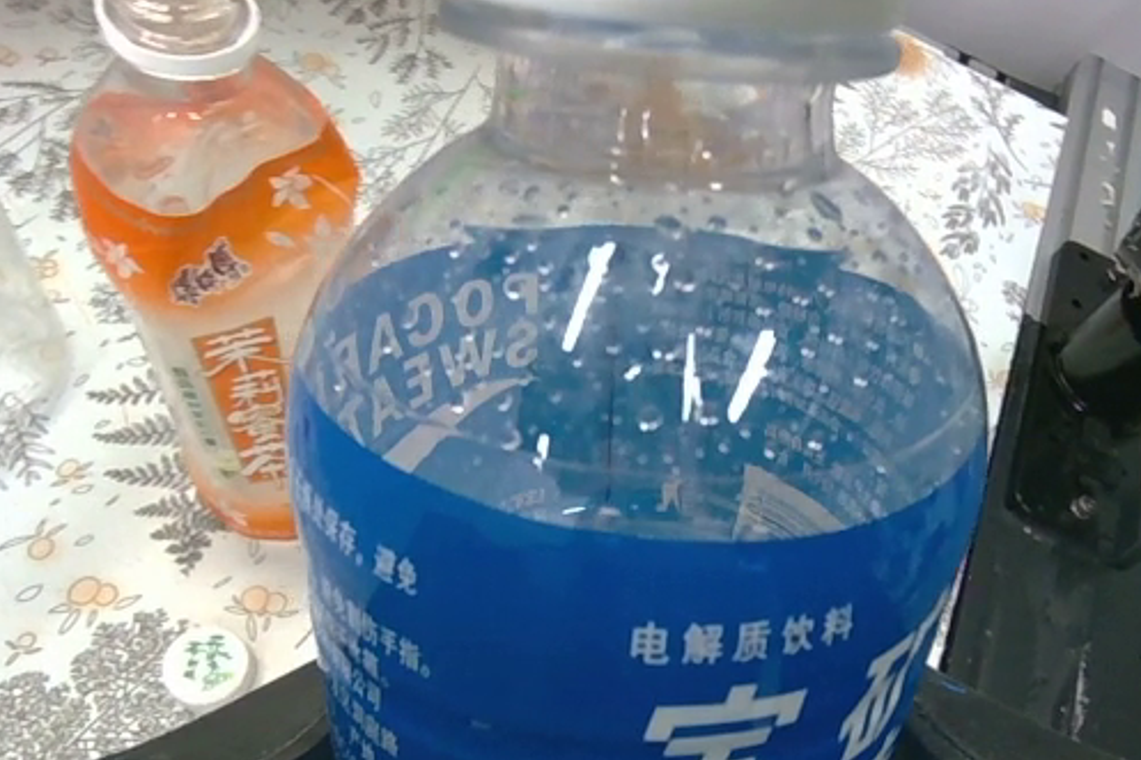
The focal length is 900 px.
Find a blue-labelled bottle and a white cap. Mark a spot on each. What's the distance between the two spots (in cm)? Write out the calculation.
Blue-labelled bottle: pixel (639, 400), depth ≈ 6.1 cm
White cap: pixel (205, 664), depth ≈ 31.8 cm
Offset across the image ≈ 16.7 cm
Depth offset = 31.8 - 6.1 = 25.7 cm
Distance = √(offset across the image² + depth offset²) = √(16.7² + 25.7²) = 30.6 cm
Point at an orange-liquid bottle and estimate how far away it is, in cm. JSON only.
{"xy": [214, 173], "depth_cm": 20.5}
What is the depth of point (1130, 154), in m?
0.598
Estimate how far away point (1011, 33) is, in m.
0.632
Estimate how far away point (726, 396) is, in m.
0.062
